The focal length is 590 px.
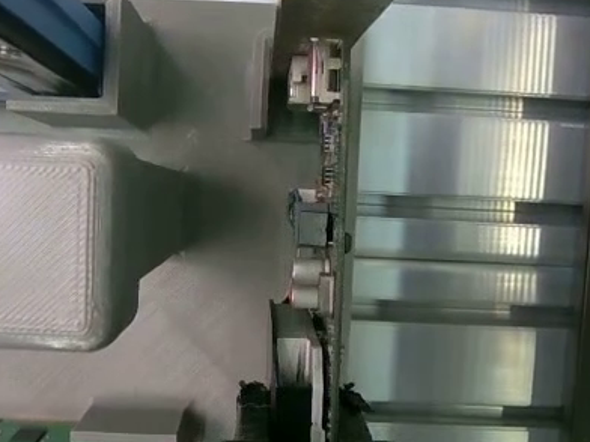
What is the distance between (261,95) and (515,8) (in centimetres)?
11.2

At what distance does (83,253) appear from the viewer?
74 millimetres

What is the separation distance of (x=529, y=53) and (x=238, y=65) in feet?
0.355

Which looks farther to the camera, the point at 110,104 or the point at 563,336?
the point at 563,336

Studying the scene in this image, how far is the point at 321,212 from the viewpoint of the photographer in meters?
0.141

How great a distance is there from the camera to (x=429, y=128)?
22.3 centimetres

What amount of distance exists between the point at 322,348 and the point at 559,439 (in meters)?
0.143

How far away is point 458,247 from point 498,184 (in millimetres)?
28

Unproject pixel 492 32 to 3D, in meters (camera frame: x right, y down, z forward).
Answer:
(0.073, -0.070, 0.223)

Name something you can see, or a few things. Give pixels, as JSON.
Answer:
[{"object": "gpu", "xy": [328, 181]}]

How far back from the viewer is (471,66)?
8.78 inches

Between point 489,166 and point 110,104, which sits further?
point 489,166

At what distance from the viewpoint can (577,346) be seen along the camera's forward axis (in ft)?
0.716

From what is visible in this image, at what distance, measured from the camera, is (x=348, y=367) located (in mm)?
226

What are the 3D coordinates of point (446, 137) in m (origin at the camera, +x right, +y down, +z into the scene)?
(0.056, -0.031, 0.224)

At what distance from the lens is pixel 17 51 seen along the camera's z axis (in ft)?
0.411

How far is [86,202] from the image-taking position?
0.074 meters
